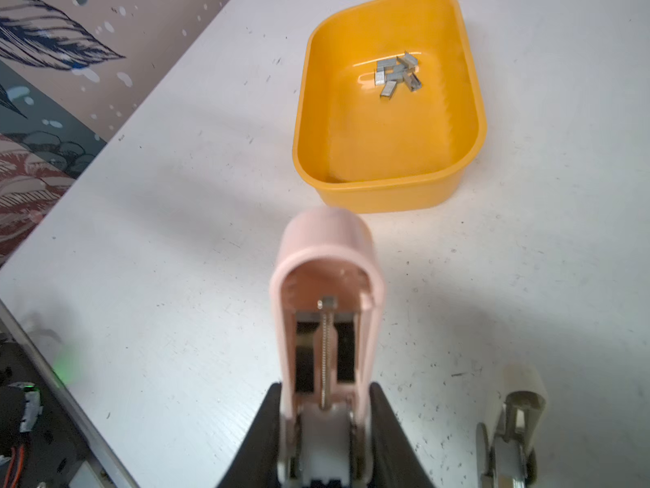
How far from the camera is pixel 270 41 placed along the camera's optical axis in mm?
464

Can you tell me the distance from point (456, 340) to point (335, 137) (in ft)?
0.798

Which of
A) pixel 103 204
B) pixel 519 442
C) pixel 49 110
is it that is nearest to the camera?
pixel 519 442

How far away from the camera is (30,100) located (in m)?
0.433

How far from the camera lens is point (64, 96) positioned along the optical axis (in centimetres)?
46.4

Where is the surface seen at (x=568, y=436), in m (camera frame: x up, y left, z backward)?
(-0.119, -0.160, -0.182)

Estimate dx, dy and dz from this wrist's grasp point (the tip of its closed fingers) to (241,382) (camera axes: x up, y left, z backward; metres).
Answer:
(-0.069, 0.076, -0.157)

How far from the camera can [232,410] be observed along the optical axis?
9.63 inches

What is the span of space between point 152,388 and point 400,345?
0.245m

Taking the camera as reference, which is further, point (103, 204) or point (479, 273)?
point (103, 204)

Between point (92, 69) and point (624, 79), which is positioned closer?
point (624, 79)

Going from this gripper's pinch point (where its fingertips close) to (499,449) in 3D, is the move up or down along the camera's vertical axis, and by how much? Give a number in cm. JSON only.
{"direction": "down", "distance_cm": 7.0}

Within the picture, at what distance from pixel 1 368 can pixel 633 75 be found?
74.1cm

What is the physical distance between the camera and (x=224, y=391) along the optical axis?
0.254m

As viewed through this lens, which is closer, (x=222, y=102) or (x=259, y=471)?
(x=259, y=471)

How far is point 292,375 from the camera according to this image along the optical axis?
0.067 metres

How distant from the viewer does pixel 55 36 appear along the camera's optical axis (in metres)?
0.432

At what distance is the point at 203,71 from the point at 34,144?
0.985ft

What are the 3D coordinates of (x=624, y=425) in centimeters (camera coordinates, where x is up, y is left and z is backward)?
(-10.9, -19.2, -17.7)

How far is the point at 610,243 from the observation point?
0.217 m

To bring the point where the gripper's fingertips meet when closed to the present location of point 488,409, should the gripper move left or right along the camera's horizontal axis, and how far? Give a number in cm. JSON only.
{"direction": "right", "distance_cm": 11.8}

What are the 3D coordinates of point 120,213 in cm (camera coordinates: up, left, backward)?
(4.2, 29.4, -39.2)

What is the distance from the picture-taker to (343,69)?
0.367 metres

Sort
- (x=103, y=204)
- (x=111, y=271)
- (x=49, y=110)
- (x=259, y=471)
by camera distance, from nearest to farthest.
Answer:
(x=259, y=471) → (x=111, y=271) → (x=103, y=204) → (x=49, y=110)

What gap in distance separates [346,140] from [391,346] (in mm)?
221

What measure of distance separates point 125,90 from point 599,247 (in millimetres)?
743

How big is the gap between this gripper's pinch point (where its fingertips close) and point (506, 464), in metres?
0.154
